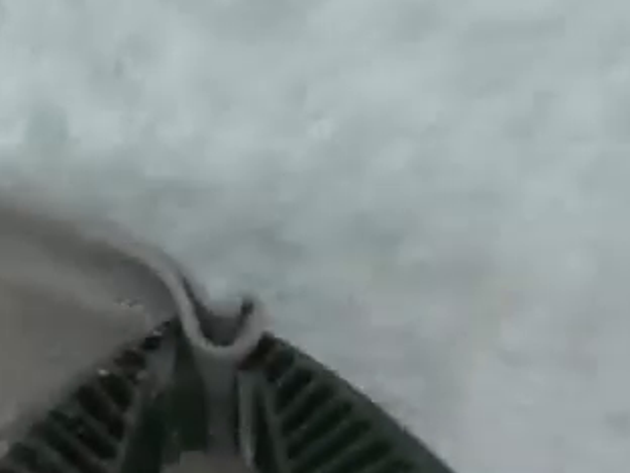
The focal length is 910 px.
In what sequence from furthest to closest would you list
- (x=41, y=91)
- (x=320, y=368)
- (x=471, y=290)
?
(x=471, y=290) > (x=41, y=91) > (x=320, y=368)

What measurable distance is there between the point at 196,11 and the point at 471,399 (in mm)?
88

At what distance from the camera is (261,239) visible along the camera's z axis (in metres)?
0.162

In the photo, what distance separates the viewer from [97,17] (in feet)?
0.484

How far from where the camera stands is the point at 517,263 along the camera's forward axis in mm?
170

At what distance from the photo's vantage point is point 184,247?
161 millimetres

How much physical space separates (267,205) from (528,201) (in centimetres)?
4.7

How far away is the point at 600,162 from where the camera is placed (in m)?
0.167

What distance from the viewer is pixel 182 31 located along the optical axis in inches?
5.91

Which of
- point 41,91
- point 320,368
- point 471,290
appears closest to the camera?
point 320,368

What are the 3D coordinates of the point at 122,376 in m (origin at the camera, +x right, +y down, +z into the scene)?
(-0.025, 0.018, 0.119)

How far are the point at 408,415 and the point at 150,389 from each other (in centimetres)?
7.2

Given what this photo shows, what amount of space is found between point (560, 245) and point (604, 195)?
12 mm

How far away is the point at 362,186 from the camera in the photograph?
0.162 m

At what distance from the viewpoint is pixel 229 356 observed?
0.133m

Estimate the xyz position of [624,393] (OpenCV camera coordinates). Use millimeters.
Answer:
(59, 30, 181)

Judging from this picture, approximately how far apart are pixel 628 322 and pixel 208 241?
0.081 metres

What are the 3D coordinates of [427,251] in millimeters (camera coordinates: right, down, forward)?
(20, 3, 167)

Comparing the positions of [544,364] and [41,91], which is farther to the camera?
[544,364]

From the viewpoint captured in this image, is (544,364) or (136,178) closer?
(136,178)

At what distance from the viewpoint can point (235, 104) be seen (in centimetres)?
15.5

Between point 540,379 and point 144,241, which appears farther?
point 540,379
